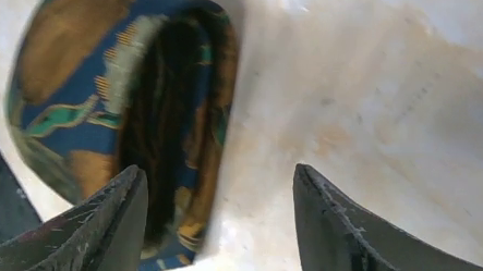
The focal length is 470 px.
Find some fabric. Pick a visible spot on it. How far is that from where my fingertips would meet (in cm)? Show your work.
Where the fingertips would meet: at (219, 175), depth ≈ 14.9 cm
Fabric: at (128, 56), depth ≈ 16.1 cm
Forward = object depth - fingertip depth = 16.1 - 14.9 = 1.2 cm
Right of the fingertips ≈ -3.2 cm
Down from the fingertips ≈ -3.9 cm
Total distance = √(forward² + right² + down²) = √(1.2² + (-3.2)² + (-3.9)²) = 5.2 cm
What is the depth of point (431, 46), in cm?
14.6
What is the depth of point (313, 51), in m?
0.17
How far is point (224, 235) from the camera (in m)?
0.22
